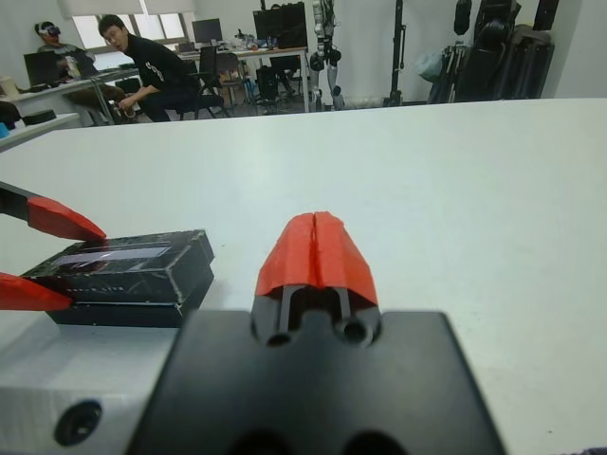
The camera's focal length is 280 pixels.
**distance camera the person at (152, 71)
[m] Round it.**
2.2 metres

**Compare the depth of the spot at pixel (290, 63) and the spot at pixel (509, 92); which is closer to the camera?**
the spot at pixel (509, 92)

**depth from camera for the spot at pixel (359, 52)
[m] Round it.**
2.8 metres

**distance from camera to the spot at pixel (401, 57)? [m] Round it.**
2.6 metres

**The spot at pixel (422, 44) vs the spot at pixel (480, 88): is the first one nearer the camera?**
no

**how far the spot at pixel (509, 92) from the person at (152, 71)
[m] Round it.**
2.8 metres

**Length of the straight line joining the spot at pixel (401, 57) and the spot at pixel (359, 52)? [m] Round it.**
0.4 metres

